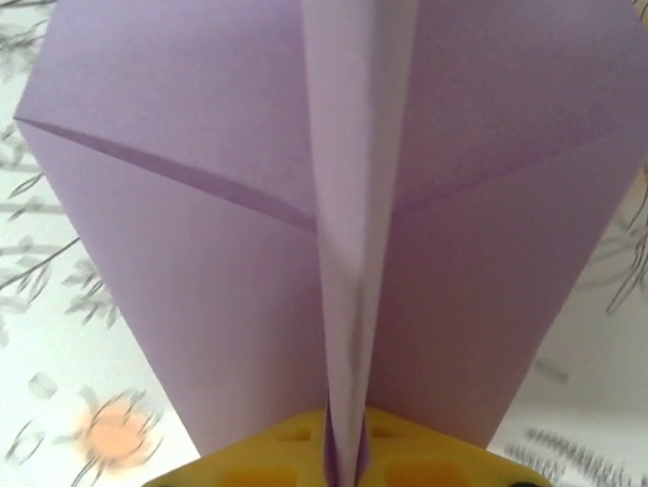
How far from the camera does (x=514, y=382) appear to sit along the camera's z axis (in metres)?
0.097

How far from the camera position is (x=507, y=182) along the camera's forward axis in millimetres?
81

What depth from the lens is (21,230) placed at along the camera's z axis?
4.39 inches

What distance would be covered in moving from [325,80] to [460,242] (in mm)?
36

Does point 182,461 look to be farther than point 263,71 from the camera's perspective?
Yes

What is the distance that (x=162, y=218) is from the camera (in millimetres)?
86

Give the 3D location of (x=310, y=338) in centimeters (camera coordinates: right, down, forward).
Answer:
(-0.2, 1.7, 8.8)

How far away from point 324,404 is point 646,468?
0.226ft

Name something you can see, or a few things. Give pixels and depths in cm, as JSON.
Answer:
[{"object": "folded lilac paper", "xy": [182, 193], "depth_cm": 8.4}]

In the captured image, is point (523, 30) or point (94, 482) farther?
point (94, 482)

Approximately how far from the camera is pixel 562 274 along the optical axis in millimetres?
91

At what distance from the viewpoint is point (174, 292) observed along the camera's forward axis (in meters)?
0.091

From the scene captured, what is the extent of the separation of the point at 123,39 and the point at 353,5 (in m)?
0.040

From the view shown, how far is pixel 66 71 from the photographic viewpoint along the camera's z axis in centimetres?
8.8

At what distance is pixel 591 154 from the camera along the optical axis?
0.274 ft

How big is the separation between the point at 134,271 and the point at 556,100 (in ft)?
0.266

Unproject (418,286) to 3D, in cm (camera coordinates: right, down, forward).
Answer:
(1.6, 0.7, 8.5)
